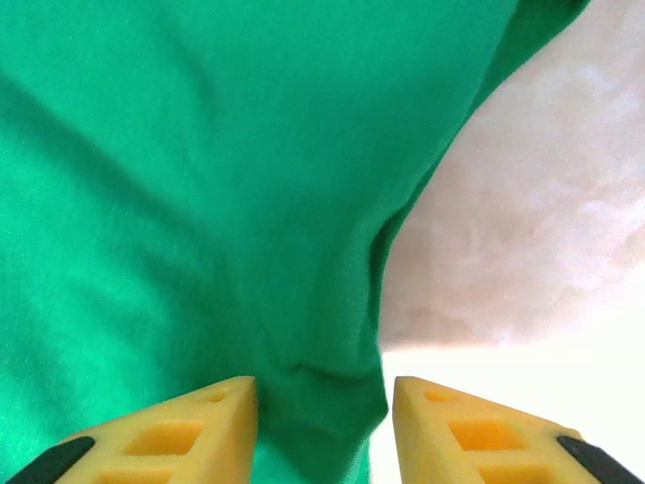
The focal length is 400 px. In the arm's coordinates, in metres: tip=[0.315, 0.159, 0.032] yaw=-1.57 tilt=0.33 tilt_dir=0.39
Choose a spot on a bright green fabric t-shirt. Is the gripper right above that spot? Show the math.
Bright green fabric t-shirt: at (218, 161)
Going straight down, the gripper lands at: (330, 373)
Error right in the image ≈ -0.030 m
Error up in the image ≈ 0.055 m
Image right, in the arm's axes = (cos(yaw), sin(yaw)) = (cos(-1.57), sin(-1.57)) = (0.001, -1.000)
Image up, in the arm's axes = (-sin(yaw), cos(yaw)) = (1.000, 0.001)
Move = error right * image right + error up * image up = -0.030 * (0.001, -1.000) + 0.055 * (1.000, 0.001) = (0.055, 0.030) m
New position = tip + move = (0.315, 0.159) + (0.055, 0.030) = (0.370, 0.189) m
Length of the move = sqrt(0.055^2 + 0.030^2) = 0.063 m
Lined up (within 0.02 m)? 0.063 >= 0.02, so no
